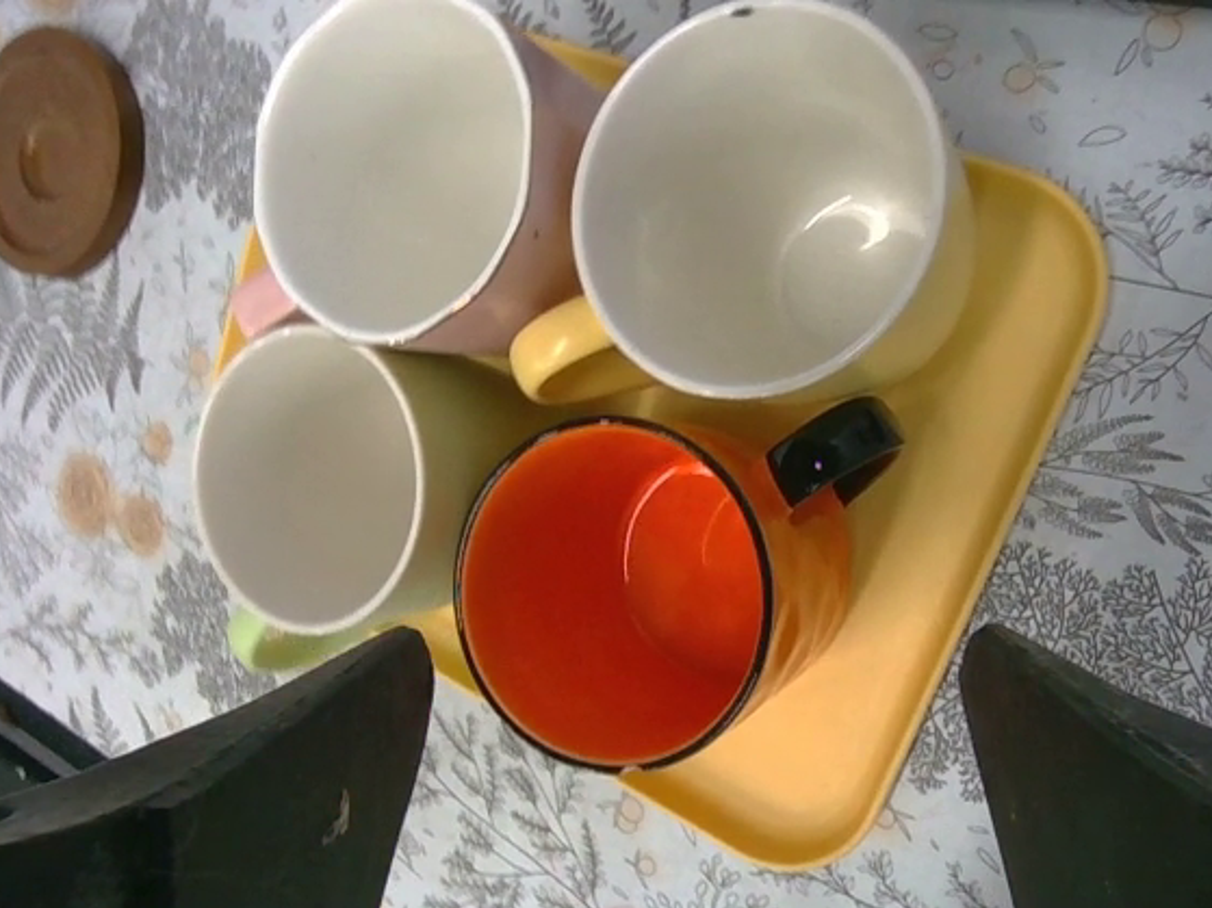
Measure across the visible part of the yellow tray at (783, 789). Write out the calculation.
Actual size ~ 21.9 cm
Edges: (723, 844), (1078, 206)
Size in pixels = sqrt((1078 - 723)**2 + (844 - 206)**2) = 730 px
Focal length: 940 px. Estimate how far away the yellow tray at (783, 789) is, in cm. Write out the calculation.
Distance from the camera = focal length * actual size / size in pixels = 940 * 21.9 / 730 = 28.2 cm
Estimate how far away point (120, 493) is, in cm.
42.7
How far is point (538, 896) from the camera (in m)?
0.348
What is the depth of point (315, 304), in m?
0.225
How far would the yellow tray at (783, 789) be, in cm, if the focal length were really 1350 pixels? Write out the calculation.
Distance from the camera = focal length * actual size / size in pixels = 1350 * 21.9 / 730 = 40.5 cm
